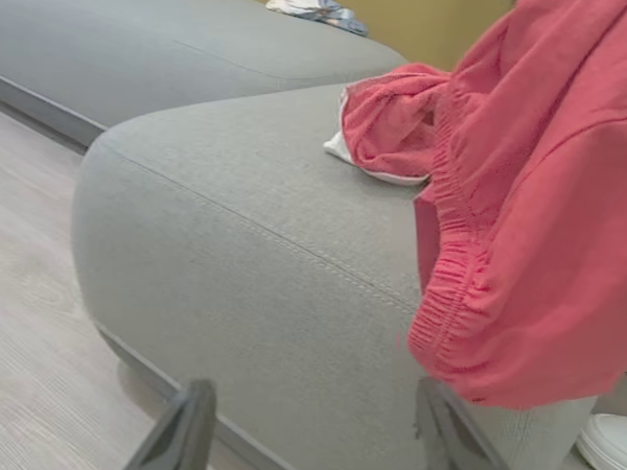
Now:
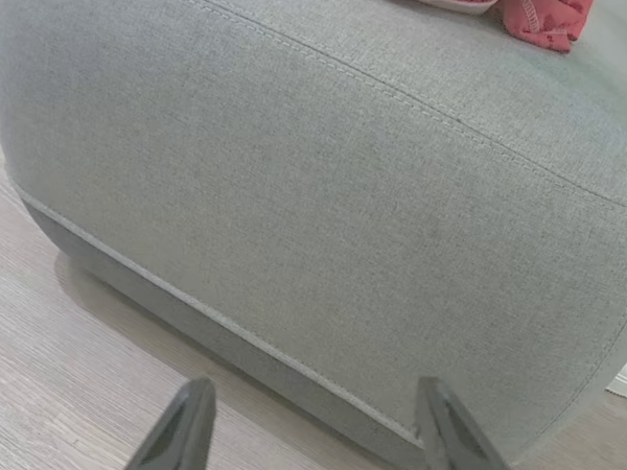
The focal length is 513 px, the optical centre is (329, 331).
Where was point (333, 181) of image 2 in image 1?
[286, 325]
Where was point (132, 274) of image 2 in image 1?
[163, 380]
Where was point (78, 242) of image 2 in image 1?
[127, 355]
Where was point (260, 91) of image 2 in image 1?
[235, 260]
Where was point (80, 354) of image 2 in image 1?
[126, 442]
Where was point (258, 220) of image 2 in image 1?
[240, 350]
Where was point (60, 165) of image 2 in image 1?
[112, 300]
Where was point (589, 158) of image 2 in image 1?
hidden
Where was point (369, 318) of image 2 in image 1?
[321, 428]
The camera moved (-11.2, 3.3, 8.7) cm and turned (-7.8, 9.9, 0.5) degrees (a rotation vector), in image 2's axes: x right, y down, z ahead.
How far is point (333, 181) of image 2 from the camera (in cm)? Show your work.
Same point in image 1: (286, 325)
Lens distortion: small
Without the rotation = (286, 325) rotated by (7.8, -9.9, -0.5) degrees = (193, 254)
Disparity in x = 193 - 333 = -140 px
Pixels from centre = 193 - 329 = -136 px
Depth = (focal length * move right - pixels from centre * move ahead) / disparity = (513 * (-11.2) - (-136) * 8.7) / (-140) = (-5745.6 - (-1183.2)) / (-140) = -4562.4 / (-140) = 32.6 cm
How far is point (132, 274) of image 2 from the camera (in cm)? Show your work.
Same point in image 1: (163, 380)
Lens distortion: small
Without the rotation = (163, 380) rotated by (7.8, -9.9, -0.5) degrees = (59, 313)
Disparity in x = 59 - 132 = -73 px
Pixels from centre = 59 - 329 = -270 px
Depth = (focal length * move right - pixels from centre * move ahead) / disparity = (513 * (-11.2) - (-270) * 8.7) / (-73) = (-5745.6 - (-2349)) / (-73) = -3396.6 / (-73) = 46.5 cm
